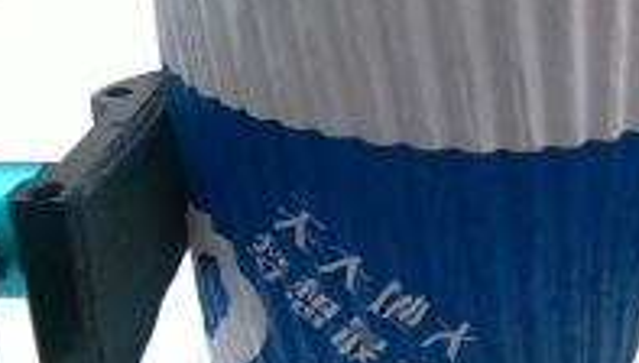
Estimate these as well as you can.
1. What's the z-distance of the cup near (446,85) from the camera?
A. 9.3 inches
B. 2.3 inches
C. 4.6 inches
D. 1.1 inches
B.
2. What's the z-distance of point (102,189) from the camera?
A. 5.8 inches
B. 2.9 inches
B.
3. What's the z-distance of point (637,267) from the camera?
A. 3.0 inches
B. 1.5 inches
A.
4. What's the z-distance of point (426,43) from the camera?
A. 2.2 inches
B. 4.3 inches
A.
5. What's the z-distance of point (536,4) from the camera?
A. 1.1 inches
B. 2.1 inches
B.
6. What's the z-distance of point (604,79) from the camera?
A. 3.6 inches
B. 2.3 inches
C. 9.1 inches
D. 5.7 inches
B.
